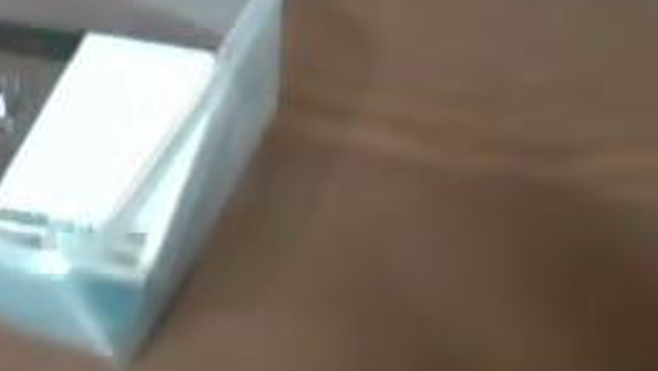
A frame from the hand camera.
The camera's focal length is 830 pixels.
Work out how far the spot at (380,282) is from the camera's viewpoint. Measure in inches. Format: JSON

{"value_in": 14.4}

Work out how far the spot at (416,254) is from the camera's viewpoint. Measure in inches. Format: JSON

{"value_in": 14.8}

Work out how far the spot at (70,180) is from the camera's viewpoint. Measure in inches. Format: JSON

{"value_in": 14.6}

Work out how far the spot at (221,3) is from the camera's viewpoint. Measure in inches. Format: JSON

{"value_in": 16.1}

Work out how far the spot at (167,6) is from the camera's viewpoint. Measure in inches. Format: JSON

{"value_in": 16.7}

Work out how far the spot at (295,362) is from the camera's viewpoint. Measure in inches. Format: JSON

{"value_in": 13.6}

